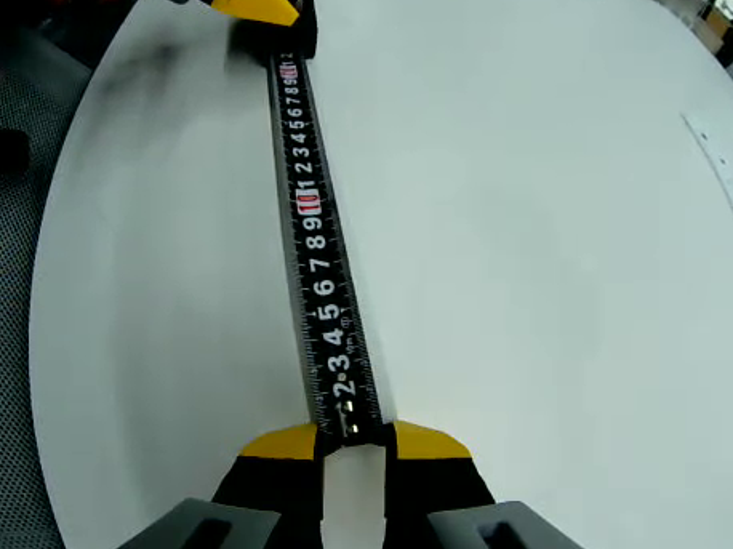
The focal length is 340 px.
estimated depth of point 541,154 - 17 cm
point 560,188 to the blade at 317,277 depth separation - 4 cm
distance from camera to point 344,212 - 16 cm
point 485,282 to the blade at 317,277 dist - 8 cm
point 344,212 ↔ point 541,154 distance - 12 cm
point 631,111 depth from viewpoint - 19 cm
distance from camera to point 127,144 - 17 cm
